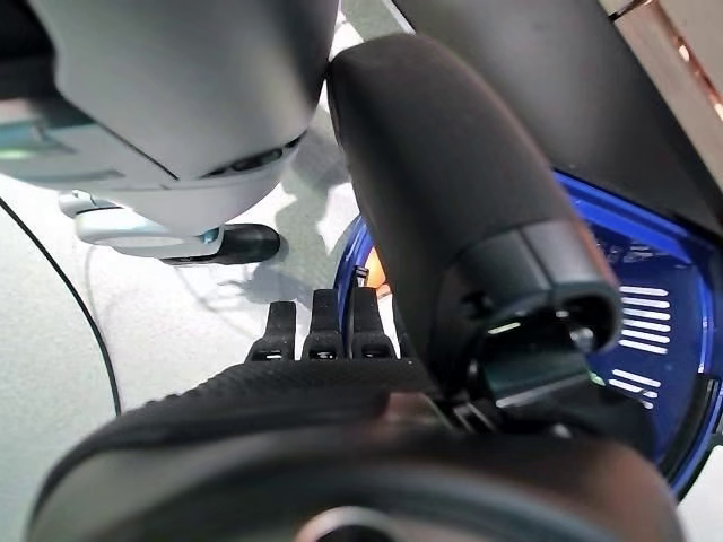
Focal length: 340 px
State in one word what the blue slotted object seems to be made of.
Plastic
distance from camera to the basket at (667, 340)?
42.1 centimetres
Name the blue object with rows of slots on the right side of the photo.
a plastic basket
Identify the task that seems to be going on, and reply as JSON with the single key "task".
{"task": "handling a blue basket with a robot hand"}
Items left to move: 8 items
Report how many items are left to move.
There are 8 items left to move.
